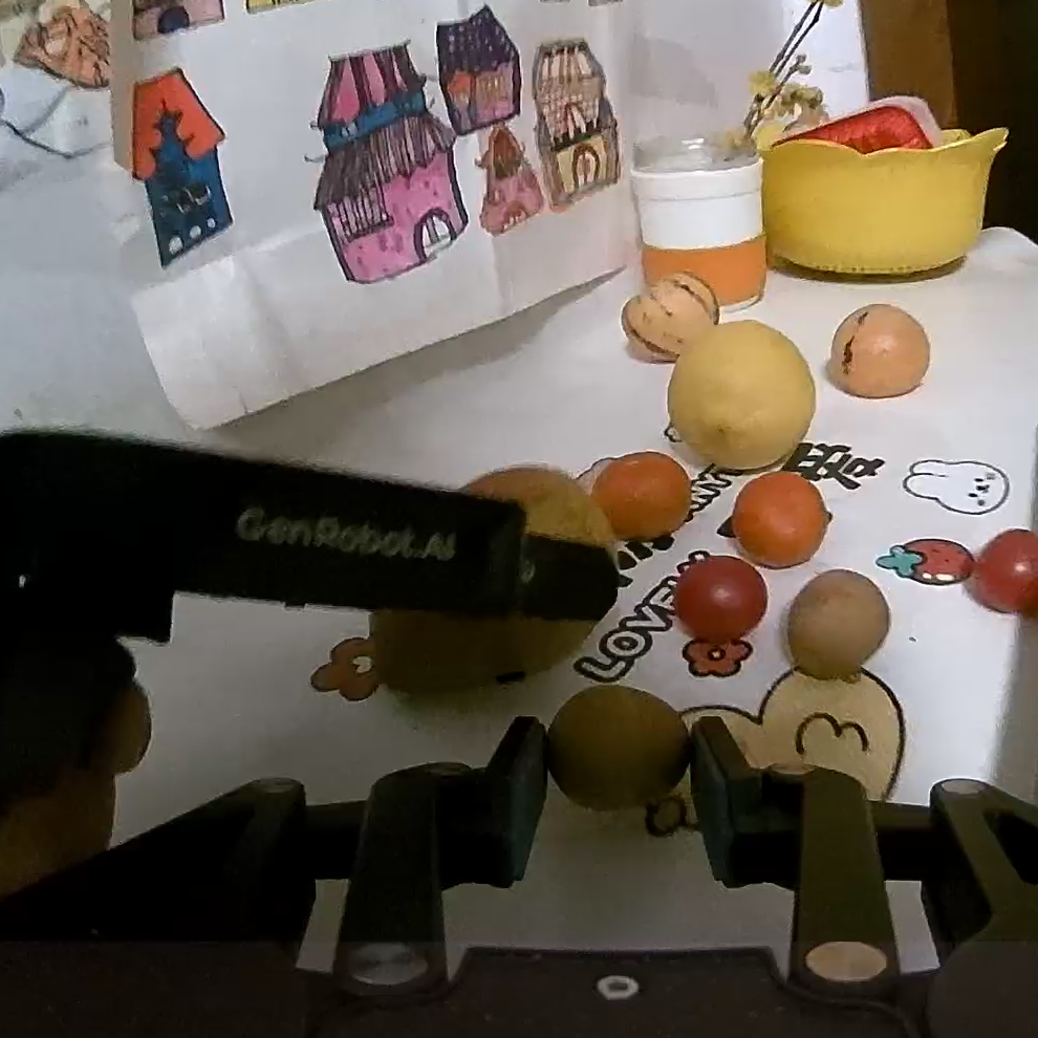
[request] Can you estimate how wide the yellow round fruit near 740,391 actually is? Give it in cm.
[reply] approximately 5.4 centimetres
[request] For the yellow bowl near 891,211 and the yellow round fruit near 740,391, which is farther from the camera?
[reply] the yellow bowl
